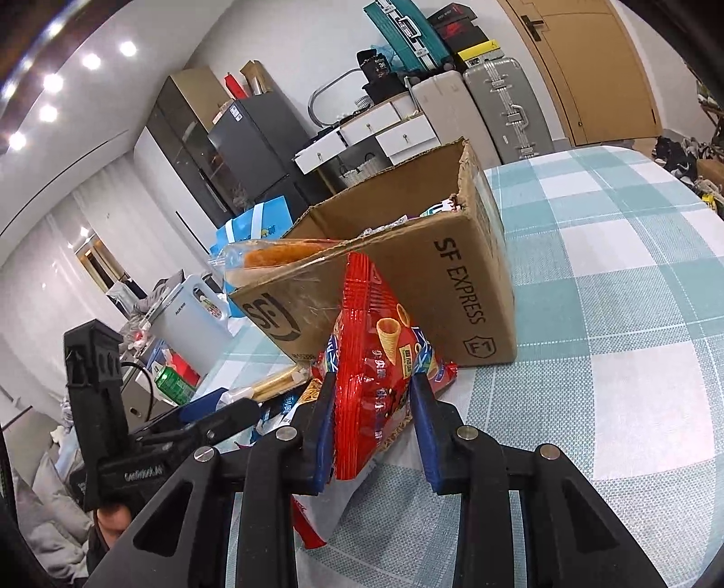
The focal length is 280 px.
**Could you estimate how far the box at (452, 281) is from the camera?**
125mm

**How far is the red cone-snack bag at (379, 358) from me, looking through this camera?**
112mm

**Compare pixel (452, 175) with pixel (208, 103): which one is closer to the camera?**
pixel (452, 175)

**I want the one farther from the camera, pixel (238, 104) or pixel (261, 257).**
pixel (238, 104)

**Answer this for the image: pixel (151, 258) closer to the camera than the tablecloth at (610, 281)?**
no

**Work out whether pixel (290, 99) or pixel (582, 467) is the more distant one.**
pixel (290, 99)

